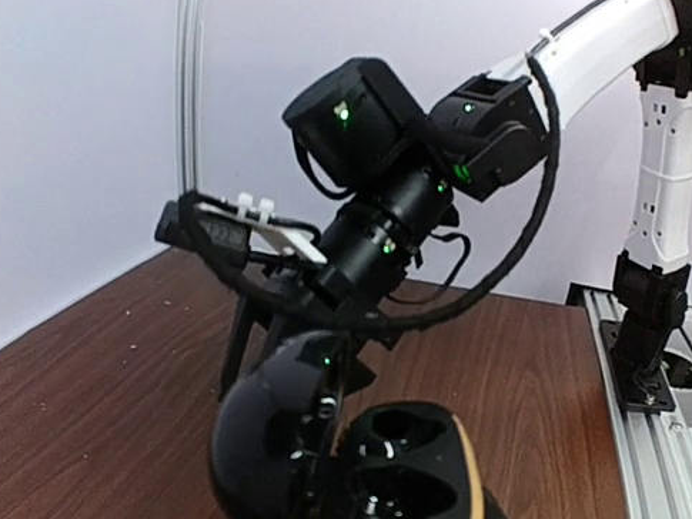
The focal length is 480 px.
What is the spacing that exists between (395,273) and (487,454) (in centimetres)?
21.9

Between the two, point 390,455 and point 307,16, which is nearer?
point 390,455

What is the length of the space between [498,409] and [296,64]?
2.002 feet

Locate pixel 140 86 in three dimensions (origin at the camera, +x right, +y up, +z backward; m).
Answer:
(-0.347, 0.284, -0.719)

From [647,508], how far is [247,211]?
0.395 metres

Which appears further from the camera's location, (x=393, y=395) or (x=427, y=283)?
(x=427, y=283)

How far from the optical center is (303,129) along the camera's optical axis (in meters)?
0.275

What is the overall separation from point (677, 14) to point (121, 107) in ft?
2.448

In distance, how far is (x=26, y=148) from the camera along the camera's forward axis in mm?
534

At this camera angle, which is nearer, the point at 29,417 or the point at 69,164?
the point at 29,417

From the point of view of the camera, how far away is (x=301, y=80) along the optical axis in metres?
0.758

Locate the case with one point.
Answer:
(397, 495)

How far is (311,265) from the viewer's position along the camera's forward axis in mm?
274

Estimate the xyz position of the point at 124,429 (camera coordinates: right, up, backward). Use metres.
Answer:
(-0.212, -0.158, -0.404)

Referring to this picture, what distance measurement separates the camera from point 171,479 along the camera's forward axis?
1.168 feet

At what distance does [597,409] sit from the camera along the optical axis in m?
0.448

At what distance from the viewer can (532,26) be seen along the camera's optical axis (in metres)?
0.606

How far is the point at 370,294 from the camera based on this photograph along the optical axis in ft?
0.945
